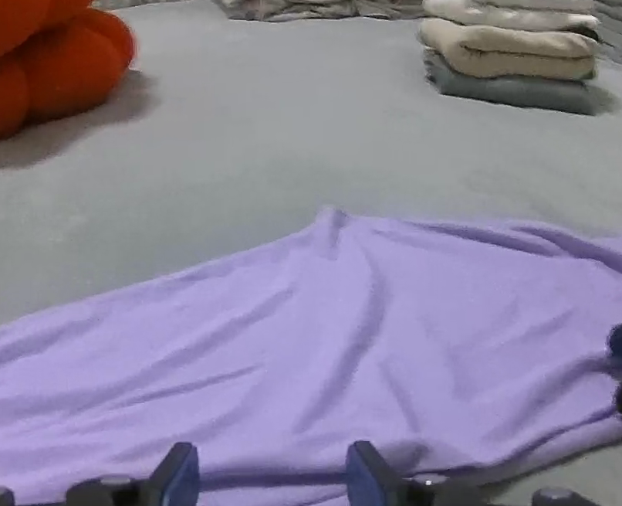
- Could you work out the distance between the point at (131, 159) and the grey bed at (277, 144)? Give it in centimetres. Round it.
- about 12 centimetres
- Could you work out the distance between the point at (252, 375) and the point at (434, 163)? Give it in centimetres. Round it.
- about 28 centimetres
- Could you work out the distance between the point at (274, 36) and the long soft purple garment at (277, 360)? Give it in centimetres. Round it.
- about 81 centimetres
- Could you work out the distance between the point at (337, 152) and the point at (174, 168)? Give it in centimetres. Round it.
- about 13 centimetres
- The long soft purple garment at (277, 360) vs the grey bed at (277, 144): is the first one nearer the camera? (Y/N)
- Y
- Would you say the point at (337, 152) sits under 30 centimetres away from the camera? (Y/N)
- N
